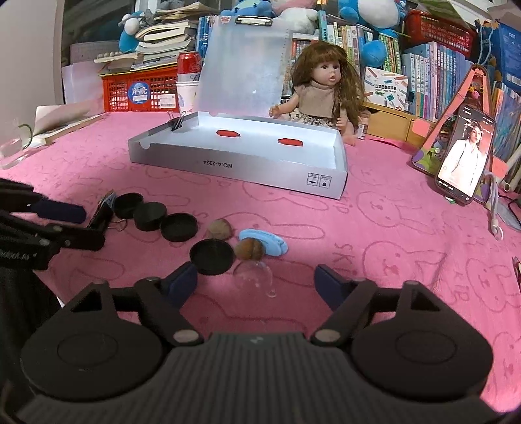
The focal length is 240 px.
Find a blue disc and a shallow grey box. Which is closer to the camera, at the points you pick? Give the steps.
Blue disc: pixel (265, 243), depth ≈ 18.4 cm
Shallow grey box: pixel (234, 166), depth ≈ 28.8 cm
Depths: 18.4 < 28.8
Answer: blue disc
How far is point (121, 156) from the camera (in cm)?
34.5
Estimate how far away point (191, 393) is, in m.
0.036
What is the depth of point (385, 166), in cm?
39.7
